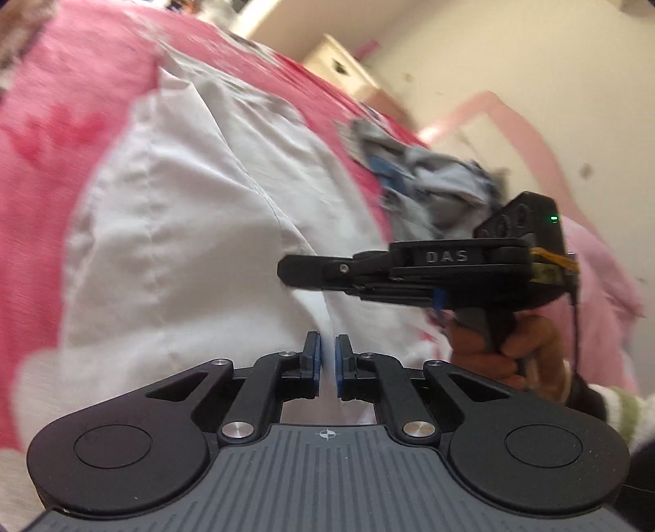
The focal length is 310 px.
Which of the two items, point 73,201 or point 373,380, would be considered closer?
point 373,380

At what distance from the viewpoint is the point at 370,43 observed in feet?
4.374

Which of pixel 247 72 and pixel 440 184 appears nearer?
pixel 247 72

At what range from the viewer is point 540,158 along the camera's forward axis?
3.812 feet

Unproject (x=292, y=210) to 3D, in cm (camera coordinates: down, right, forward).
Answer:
(-6.9, -4.2, 35.2)

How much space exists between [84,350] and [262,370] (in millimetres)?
129

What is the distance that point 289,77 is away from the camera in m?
0.655

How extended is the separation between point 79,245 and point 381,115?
125.3 cm

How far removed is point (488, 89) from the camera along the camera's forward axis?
4.268 feet

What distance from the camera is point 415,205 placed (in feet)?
2.014

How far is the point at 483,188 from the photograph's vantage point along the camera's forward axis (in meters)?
0.656

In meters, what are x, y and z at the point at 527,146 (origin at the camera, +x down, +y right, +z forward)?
(-0.609, 0.979, 1.192)

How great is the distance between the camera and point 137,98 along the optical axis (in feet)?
0.898

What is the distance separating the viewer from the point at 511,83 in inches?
47.64

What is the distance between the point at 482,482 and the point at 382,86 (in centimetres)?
207.4

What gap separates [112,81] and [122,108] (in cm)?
6.3

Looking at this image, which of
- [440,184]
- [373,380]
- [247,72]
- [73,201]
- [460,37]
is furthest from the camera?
[460,37]

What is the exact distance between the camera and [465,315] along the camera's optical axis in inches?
8.52

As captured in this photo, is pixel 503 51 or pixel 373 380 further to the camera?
pixel 503 51

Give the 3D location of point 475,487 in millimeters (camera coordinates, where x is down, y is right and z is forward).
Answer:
(41, 28, 42)

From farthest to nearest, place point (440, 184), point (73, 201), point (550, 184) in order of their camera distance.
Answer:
point (550, 184), point (440, 184), point (73, 201)

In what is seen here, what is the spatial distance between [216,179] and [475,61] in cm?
180.6

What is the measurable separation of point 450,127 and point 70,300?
168.7 cm
